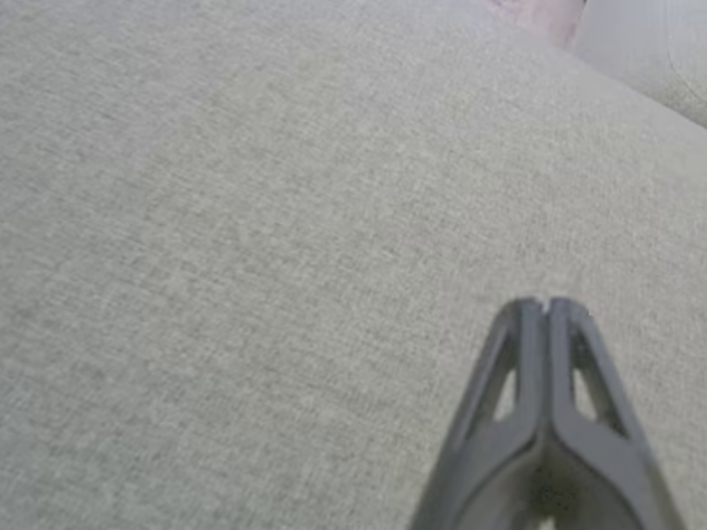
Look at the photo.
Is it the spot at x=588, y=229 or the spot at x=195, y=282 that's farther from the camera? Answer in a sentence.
The spot at x=588, y=229 sits farther back.
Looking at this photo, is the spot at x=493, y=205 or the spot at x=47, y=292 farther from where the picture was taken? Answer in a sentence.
I'd go with the spot at x=493, y=205.
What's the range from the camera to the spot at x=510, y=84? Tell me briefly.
About 34 cm.
